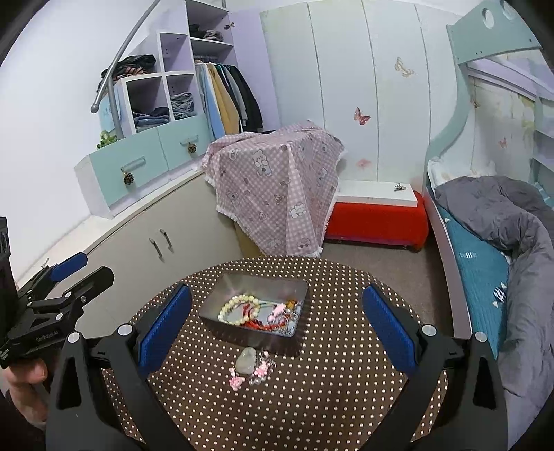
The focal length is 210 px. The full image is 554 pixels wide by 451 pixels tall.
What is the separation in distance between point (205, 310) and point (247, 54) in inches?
66.02

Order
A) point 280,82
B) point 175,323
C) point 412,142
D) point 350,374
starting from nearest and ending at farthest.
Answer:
point 175,323 < point 350,374 < point 412,142 < point 280,82

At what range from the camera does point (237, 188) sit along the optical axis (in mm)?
1109

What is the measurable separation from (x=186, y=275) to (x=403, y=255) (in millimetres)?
1382

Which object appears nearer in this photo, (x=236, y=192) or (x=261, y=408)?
(x=261, y=408)

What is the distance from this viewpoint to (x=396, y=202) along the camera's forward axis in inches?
47.59

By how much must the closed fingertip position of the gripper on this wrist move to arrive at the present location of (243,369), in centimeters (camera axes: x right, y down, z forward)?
(-4.6, 16.1, 11.7)

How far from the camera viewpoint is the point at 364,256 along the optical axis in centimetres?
137.1

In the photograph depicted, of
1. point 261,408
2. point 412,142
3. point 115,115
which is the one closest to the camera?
point 261,408

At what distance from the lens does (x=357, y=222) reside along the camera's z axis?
135.9 centimetres

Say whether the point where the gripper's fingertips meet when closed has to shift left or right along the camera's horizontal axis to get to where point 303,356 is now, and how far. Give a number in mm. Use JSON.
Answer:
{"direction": "right", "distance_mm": 38}

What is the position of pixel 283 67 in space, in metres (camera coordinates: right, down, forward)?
(0.058, -1.162, 1.261)

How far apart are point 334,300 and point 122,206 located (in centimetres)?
88.9

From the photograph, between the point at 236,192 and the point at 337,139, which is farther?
the point at 337,139

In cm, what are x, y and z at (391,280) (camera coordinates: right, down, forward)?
(71.5, 33.3, 115.4)

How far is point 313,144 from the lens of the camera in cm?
113.1

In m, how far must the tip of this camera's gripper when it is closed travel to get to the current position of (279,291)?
0.210

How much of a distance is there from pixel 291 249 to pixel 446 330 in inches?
37.59

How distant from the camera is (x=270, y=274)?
414 mm

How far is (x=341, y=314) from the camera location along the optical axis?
0.307 meters

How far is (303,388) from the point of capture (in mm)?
217

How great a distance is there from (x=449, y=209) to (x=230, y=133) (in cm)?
135.6

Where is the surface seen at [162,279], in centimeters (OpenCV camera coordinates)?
(-51.5, 24.1, 85.1)

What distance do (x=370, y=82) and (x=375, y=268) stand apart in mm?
1259

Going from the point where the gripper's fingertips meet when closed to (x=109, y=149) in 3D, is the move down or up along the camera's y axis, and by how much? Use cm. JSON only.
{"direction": "up", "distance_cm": 34.8}

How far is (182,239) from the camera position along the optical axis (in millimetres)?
956

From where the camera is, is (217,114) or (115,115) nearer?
(115,115)
